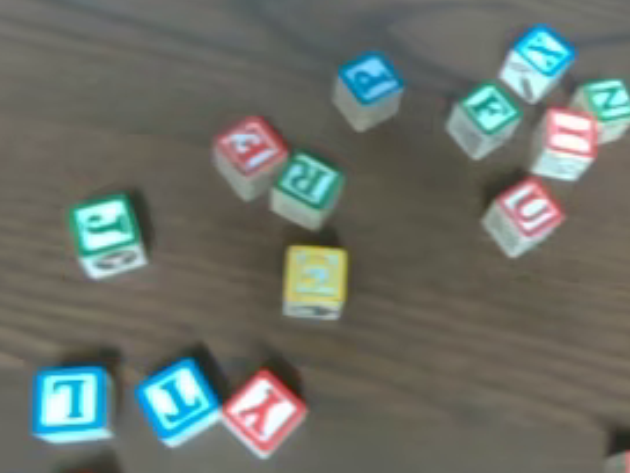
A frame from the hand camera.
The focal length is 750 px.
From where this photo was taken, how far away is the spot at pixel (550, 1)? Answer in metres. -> 0.514 m
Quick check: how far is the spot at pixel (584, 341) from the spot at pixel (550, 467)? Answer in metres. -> 0.075 m
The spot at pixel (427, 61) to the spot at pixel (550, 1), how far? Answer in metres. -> 0.107 m
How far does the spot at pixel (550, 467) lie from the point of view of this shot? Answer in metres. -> 0.392 m
